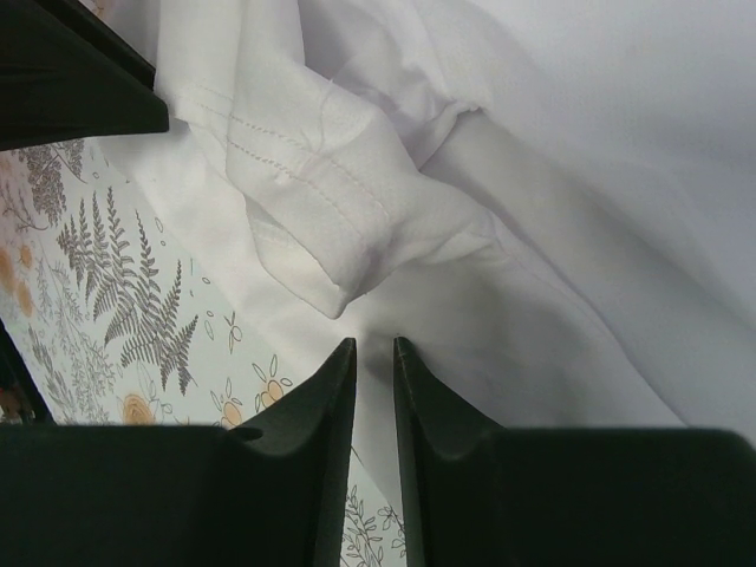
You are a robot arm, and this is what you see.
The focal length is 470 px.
With respect to the gripper, is the white cloth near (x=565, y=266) located on the left or on the right? -> right
